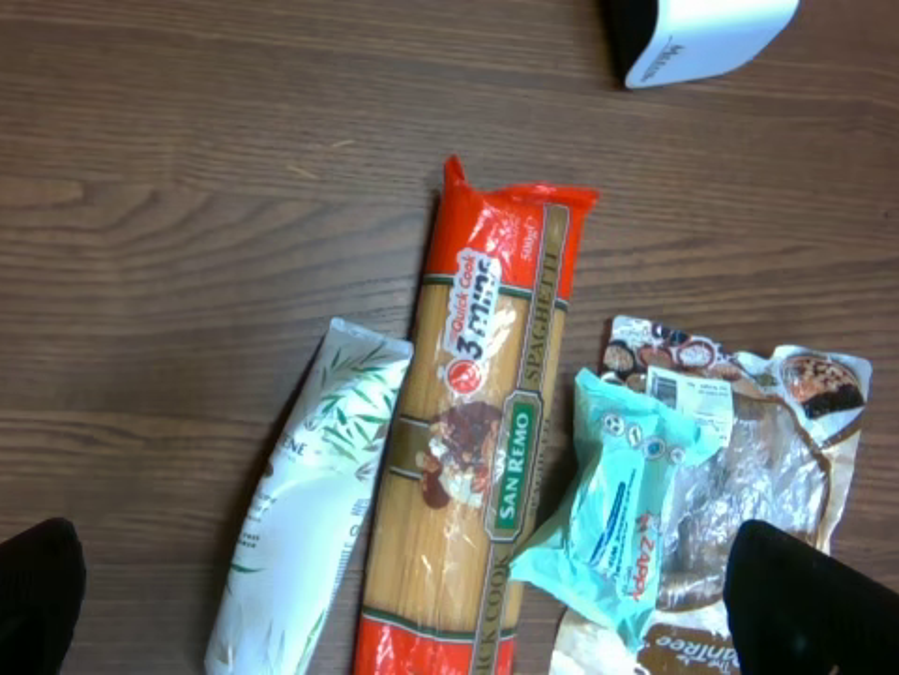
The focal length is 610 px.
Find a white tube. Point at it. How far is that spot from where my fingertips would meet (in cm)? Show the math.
Where the fingertips would meet: at (389, 555), depth ≈ 9.5 cm
White tube: at (311, 497), depth ≈ 29.4 cm
Forward = object depth − fingertip depth = 29.4 − 9.5 = 19.9 cm
Right of the fingertips ≈ -4.0 cm
Down from the fingertips ≈ 4.3 cm
Distance = √(forward² + right² + down²) = √(19.9² + (-4.0)² + 4.3²) = 20.7 cm
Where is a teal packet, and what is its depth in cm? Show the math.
Position in the image: (590, 555)
Edges: (572, 608), (651, 400)
Size in the image = √((651 − 572)² + (608 − 400)²) = 222 px
True size ≈ 12.1 cm
Distance from the camera = focal length × true size / size in the image = 610 × 12.1 / 222 = 33.2 cm
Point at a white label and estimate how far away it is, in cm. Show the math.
Position in the image: (699, 396)
Edges: (661, 401), (732, 416)
Size in the image = √((732 − 661)² + (416 − 401)²) = 73 px
True size ≈ 4.2 cm
Distance from the camera = focal length × true size / size in the image = 610 × 4.2 / 73 = 35.1 cm
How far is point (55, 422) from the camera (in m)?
0.319
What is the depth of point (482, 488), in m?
0.316
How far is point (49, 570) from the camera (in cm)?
8.6
